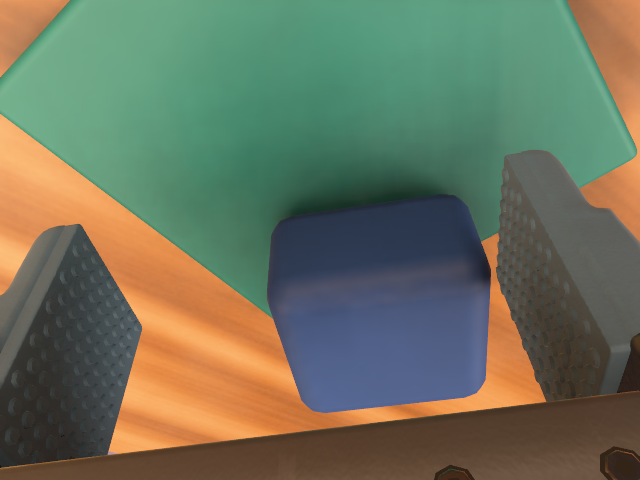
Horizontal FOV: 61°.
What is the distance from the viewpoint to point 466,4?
12.7 cm

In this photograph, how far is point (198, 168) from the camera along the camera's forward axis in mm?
154

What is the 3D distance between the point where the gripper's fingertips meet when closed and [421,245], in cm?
3.2

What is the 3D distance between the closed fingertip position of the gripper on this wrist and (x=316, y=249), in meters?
0.015

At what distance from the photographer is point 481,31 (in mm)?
131

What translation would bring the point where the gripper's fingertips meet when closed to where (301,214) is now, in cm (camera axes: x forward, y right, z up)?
(2.9, -0.1, 1.0)

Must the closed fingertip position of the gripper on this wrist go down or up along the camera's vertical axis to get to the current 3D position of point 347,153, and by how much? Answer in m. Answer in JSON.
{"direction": "up", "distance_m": 0.027}

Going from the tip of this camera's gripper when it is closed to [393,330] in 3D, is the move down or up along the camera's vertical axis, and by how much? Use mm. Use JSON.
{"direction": "down", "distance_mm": 22}

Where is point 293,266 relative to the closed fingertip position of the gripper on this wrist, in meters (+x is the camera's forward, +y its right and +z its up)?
(0.011, -0.002, -0.004)

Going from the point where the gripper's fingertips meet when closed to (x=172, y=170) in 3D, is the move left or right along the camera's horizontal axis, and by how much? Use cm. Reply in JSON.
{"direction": "left", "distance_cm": 3.8}

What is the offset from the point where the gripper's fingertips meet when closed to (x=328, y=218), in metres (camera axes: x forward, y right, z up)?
(0.024, 0.007, 0.009)

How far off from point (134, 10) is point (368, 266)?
83 millimetres

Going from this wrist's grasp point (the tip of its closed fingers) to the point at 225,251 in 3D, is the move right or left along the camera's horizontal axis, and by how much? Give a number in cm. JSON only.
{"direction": "left", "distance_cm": 2.6}

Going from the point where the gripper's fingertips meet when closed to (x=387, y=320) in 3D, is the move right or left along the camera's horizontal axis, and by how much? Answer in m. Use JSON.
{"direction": "right", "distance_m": 0.022}

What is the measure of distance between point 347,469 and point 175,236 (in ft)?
0.400

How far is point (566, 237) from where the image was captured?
9.3cm

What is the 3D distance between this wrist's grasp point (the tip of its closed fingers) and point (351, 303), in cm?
1.9

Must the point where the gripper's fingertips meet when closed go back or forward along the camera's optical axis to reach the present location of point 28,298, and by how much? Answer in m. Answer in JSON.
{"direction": "back", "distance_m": 0.026}

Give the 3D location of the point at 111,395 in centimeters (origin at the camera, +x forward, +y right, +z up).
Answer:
(12.5, -4.8, -3.6)

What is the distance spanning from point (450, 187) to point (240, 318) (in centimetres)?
10.7
